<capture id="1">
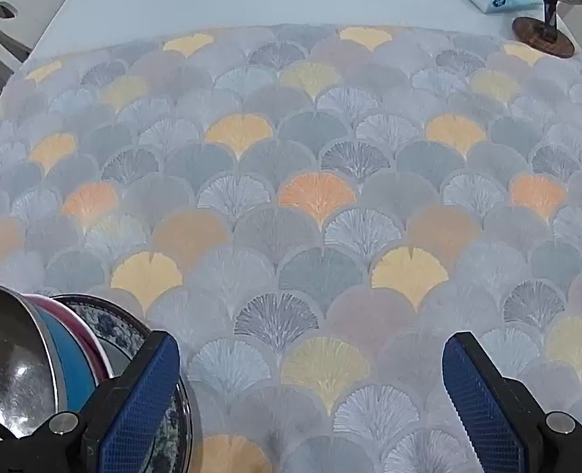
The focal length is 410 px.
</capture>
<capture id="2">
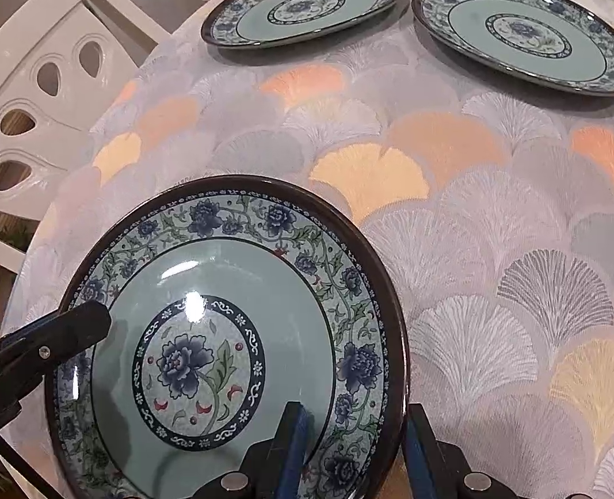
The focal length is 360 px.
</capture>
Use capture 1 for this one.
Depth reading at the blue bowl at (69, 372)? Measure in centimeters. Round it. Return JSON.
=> {"answer_cm": 15}
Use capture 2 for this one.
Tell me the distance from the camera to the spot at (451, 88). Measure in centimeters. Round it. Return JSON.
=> {"answer_cm": 18}
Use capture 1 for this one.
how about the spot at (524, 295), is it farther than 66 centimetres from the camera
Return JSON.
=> {"answer": false}
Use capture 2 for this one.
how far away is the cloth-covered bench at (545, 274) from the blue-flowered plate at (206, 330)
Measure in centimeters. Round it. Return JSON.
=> {"answer_cm": 15}
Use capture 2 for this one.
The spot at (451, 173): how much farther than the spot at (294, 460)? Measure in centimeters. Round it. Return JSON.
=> {"answer_cm": 7}
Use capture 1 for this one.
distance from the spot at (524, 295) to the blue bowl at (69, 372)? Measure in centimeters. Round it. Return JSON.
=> {"answer_cm": 29}
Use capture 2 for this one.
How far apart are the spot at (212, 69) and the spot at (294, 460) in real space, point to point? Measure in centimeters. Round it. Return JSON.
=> {"answer_cm": 26}
